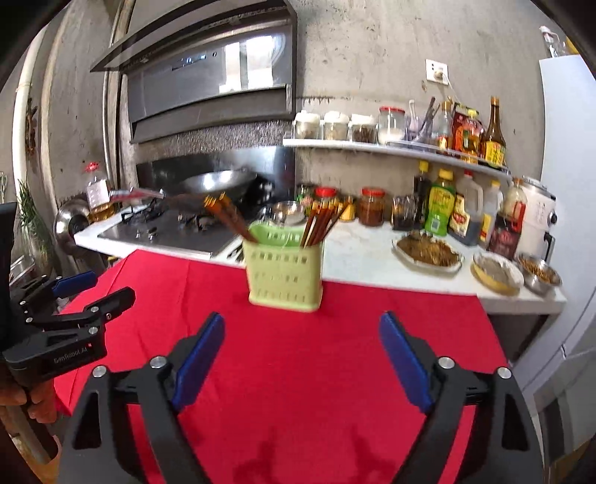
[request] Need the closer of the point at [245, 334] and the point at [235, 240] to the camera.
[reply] the point at [245, 334]
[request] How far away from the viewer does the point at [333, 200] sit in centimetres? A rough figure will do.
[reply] 80 cm
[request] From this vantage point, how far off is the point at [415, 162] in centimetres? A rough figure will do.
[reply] 71 cm
